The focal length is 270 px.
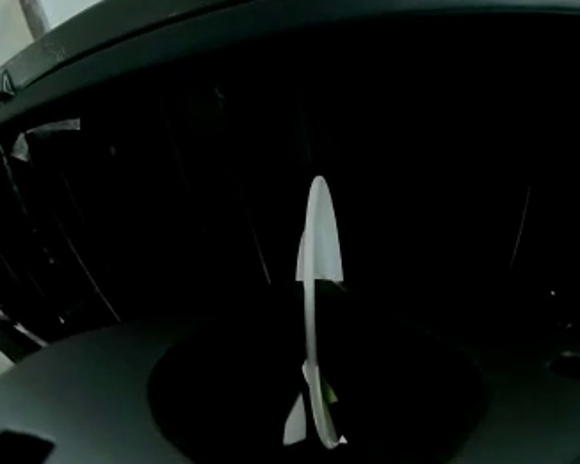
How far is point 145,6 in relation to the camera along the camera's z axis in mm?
73

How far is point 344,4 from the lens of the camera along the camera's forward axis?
0.062 meters

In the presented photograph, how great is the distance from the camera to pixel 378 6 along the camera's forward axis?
61mm

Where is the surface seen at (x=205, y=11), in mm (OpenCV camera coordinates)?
(-32, -74, 71)

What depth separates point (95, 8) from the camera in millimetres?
77

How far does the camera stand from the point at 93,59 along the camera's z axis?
9.2 centimetres

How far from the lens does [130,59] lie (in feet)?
0.292

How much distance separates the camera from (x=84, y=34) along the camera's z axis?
0.084 meters

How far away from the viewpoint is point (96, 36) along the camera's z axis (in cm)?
8.4

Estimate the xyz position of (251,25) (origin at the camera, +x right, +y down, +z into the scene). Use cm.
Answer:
(-1.5, -6.8, 7.3)

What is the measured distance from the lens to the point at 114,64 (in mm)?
92

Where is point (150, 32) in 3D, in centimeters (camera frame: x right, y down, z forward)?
(-5.8, -7.3, 8.0)
